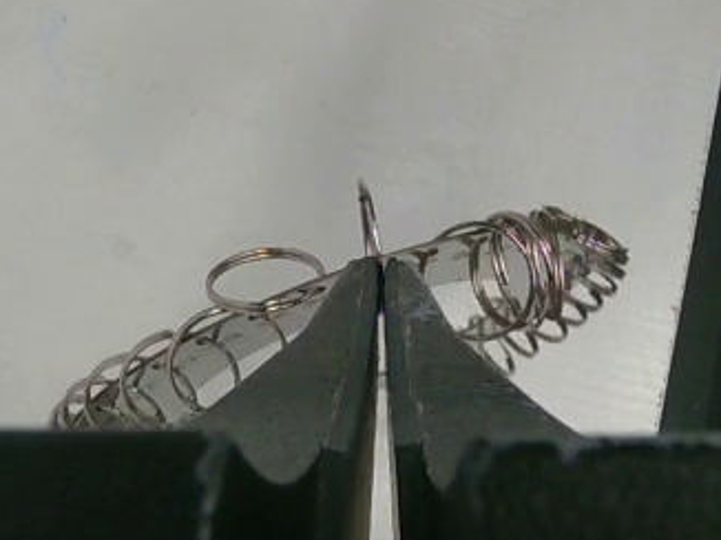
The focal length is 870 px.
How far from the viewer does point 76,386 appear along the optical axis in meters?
0.347

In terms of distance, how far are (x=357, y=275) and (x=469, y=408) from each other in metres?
0.054

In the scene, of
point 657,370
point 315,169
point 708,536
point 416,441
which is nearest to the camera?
point 708,536

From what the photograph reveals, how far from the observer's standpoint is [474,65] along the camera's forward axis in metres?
0.392

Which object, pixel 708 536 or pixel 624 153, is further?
pixel 624 153

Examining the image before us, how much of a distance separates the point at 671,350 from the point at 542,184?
0.285 ft

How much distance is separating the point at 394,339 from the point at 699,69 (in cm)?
34.0

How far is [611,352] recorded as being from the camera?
0.354 m

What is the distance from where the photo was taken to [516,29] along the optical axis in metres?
0.398

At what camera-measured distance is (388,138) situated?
0.380 meters

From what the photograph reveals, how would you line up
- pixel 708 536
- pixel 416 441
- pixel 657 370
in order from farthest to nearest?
1. pixel 657 370
2. pixel 416 441
3. pixel 708 536

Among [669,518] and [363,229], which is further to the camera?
[363,229]

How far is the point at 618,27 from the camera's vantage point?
40.0cm

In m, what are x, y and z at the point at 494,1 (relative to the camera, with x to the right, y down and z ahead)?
(0.064, -0.128, 0.402)

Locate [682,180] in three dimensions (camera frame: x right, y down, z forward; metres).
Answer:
(0.142, -0.039, 0.377)

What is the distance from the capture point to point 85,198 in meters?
0.370

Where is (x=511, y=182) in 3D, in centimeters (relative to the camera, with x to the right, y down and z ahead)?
(6.6, -3.8, 37.5)

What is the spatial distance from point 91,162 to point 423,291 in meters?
0.279

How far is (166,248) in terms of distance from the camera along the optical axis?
1.196ft

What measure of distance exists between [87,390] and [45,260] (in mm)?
58

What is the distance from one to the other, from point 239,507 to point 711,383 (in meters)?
0.348

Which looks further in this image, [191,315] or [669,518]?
[191,315]

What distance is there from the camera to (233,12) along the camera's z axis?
0.398 meters
